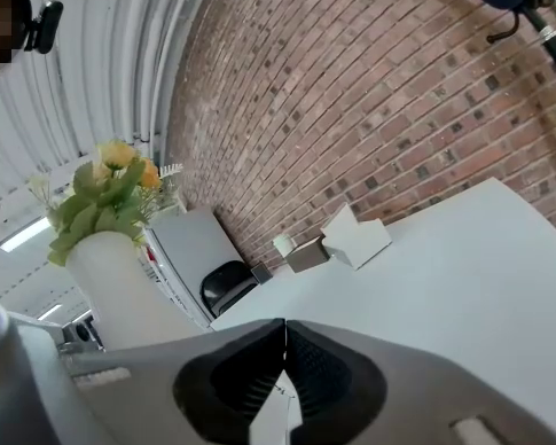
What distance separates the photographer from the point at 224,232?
1.47m

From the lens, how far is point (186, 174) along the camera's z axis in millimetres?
1712

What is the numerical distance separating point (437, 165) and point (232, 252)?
1.41 metres

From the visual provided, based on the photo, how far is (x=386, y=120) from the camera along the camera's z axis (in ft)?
1.66

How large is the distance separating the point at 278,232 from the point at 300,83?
82.0 cm

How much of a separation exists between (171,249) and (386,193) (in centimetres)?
137.2

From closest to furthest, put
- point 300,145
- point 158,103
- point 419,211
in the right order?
point 419,211
point 300,145
point 158,103

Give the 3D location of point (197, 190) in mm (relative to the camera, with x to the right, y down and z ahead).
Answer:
(-811, -327, 1673)

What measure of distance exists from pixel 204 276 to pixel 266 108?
1.17m

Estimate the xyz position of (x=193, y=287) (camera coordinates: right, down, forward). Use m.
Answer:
(-0.617, 0.461, 1.136)

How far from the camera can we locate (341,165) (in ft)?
2.25

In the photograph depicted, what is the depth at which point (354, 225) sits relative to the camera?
0.58 meters

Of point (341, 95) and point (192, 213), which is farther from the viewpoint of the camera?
point (192, 213)

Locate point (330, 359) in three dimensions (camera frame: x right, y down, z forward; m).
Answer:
(0.023, 0.059, 0.060)

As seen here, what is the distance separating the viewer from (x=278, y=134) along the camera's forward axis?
0.82 meters

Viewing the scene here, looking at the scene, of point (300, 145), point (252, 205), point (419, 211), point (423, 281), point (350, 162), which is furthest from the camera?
point (252, 205)

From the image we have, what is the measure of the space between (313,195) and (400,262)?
54.0cm

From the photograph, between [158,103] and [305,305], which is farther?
[158,103]

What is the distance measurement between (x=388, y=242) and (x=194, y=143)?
157.0 centimetres

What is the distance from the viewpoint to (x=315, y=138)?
27.88 inches

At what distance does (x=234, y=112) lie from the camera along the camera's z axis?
944 millimetres

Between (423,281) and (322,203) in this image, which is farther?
(322,203)

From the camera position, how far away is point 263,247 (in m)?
1.29
